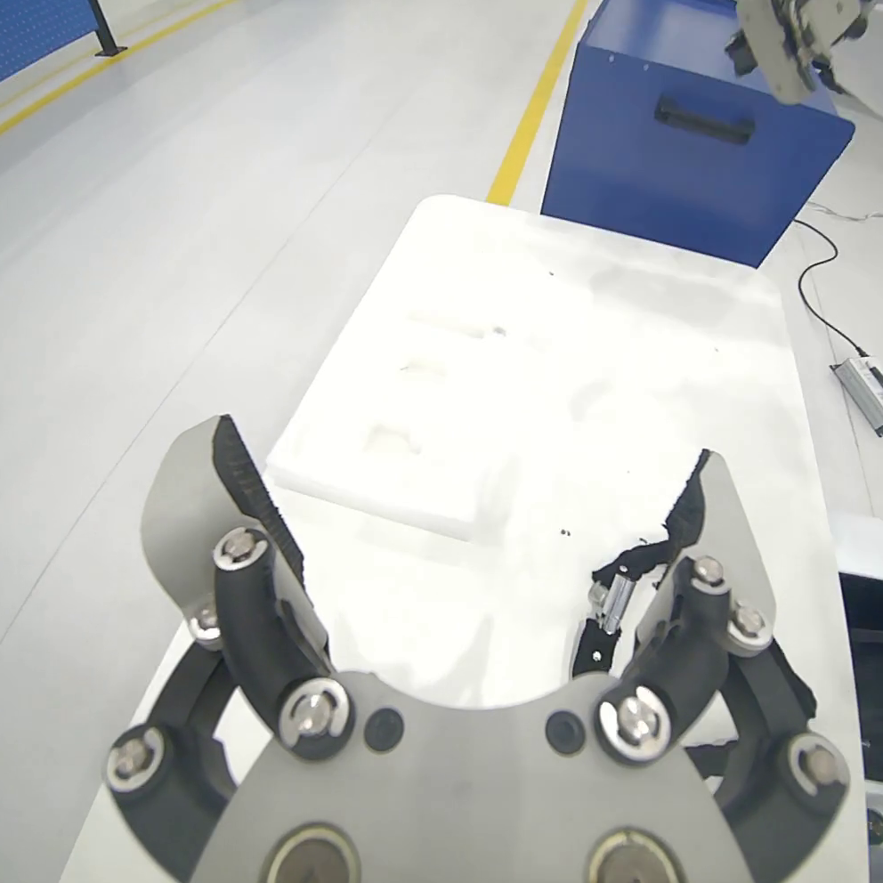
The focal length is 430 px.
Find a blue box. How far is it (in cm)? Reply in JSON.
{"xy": [677, 150], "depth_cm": 63.8}
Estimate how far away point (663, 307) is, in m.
0.618
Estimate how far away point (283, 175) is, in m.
1.733
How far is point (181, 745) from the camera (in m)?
0.065
